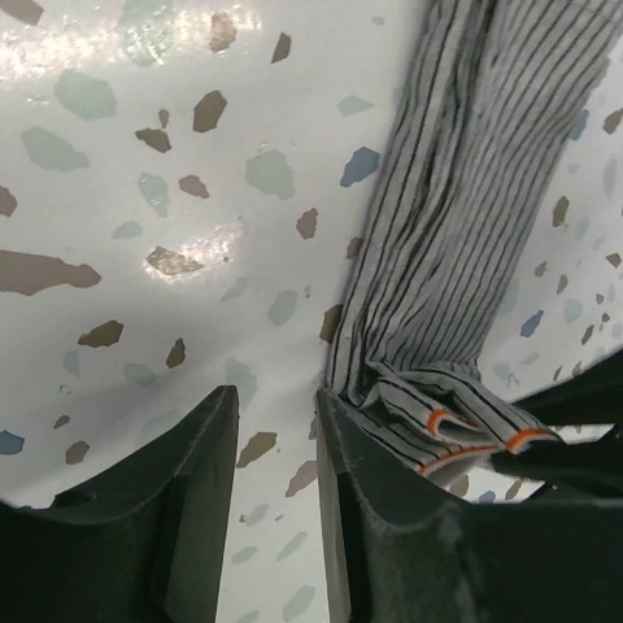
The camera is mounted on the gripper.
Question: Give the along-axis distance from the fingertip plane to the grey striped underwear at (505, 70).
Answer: roughly 122 mm

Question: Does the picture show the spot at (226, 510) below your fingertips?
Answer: yes

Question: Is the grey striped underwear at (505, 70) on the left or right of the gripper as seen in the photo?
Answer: right

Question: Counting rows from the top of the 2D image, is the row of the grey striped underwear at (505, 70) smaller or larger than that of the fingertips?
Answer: smaller

